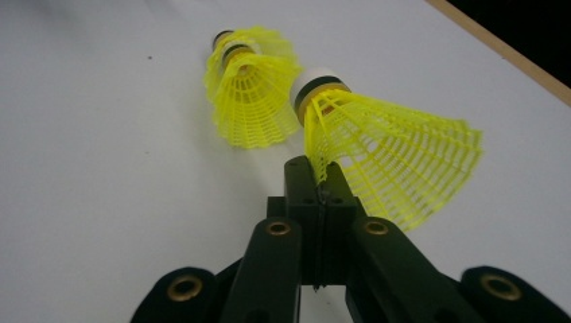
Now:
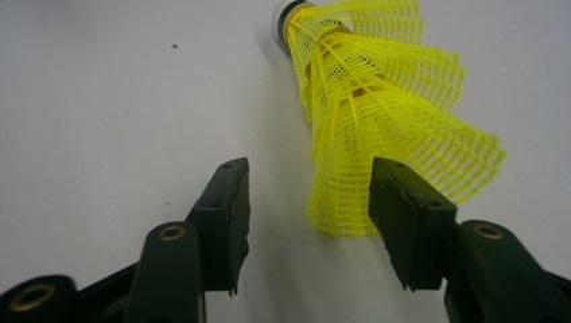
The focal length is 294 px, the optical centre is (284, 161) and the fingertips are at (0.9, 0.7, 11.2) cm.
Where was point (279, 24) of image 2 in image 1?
[213, 46]
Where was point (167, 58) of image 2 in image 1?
[144, 67]
